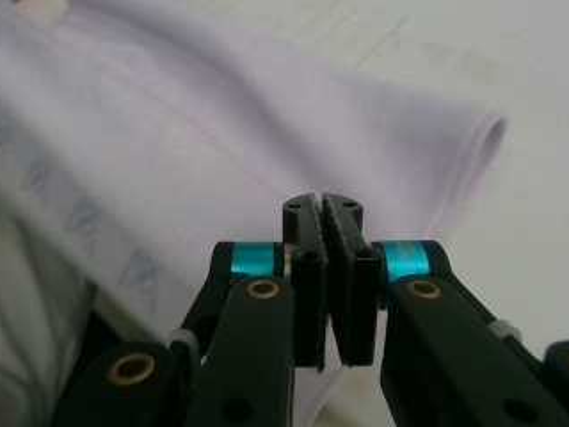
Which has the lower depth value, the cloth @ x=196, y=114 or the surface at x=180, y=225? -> The surface at x=180, y=225 is closest.
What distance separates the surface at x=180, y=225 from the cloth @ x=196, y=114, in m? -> About 0.076 metres apart.
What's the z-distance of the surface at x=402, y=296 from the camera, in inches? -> About 2.7 inches from the camera.
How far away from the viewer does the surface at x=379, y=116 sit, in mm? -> 196 millimetres.
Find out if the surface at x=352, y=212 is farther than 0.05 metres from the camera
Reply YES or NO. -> YES
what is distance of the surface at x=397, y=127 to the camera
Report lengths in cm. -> That's 19.1 centimetres.
